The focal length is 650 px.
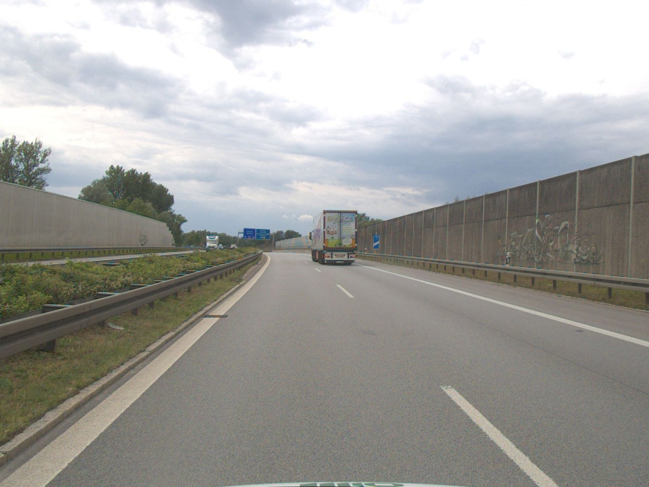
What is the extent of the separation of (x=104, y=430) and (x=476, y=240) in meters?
34.6

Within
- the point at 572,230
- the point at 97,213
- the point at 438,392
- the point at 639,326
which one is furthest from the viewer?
the point at 97,213

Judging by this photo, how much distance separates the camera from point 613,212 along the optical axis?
22.2m

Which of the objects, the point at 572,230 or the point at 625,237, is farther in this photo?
the point at 572,230

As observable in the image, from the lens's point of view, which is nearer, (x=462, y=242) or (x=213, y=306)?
(x=213, y=306)

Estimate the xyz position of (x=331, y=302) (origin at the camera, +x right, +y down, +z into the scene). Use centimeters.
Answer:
(19, 151, 1752)

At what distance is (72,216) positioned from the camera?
52.5 meters

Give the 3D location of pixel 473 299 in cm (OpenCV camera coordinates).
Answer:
(435, 154, 1910)

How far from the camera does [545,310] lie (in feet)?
52.0

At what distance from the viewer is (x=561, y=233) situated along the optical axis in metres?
26.4

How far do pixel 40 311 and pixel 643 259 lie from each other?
59.7 ft

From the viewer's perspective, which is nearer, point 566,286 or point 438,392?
point 438,392

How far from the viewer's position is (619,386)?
7240 mm

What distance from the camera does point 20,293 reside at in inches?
293

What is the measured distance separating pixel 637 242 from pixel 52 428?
64.0 ft

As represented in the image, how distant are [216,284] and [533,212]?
15.2 m

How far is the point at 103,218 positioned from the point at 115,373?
192 feet

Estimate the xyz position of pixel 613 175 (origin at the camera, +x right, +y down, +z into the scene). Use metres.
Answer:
(9.79, -2.21, 22.30)

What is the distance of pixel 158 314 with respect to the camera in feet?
40.1

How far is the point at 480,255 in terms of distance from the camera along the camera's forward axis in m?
37.3

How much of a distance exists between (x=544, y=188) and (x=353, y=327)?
18.7 m

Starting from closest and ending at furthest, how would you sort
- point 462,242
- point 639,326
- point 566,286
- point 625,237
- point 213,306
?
1. point 639,326
2. point 213,306
3. point 625,237
4. point 566,286
5. point 462,242

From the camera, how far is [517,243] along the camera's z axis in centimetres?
3143
